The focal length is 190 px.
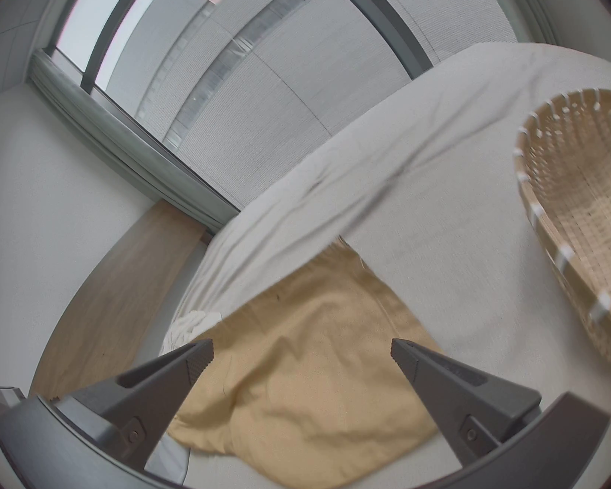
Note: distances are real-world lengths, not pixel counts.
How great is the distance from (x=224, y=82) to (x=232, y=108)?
15.6 cm

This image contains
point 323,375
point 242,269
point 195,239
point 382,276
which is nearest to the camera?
point 323,375

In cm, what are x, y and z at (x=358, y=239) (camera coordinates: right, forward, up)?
(8.0, 28.6, 0.8)

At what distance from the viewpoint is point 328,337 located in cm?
21.3

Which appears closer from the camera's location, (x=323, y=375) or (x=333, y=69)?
(x=323, y=375)

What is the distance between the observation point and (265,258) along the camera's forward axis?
1.535 ft

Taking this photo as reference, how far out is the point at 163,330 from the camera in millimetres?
794

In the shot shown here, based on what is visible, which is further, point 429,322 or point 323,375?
point 323,375

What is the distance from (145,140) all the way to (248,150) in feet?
2.242

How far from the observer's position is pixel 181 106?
86.9 cm

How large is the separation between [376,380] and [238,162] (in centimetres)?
123.0

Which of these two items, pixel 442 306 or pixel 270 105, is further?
pixel 270 105

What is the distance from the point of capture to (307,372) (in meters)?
0.203

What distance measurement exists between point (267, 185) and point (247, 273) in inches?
32.03

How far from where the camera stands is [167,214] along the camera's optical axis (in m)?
1.094

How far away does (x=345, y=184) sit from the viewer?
425 mm

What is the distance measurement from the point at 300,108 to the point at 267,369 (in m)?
1.108

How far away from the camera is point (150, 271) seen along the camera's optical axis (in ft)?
2.814

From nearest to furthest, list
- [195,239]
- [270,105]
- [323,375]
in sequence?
[323,375], [270,105], [195,239]

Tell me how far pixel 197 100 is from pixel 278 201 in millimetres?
850

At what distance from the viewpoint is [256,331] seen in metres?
0.284

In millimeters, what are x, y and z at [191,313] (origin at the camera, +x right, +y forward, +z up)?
(-345, 510, -210)

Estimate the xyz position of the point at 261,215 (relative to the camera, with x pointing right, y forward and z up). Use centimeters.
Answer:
(-17.5, 75.5, 11.6)
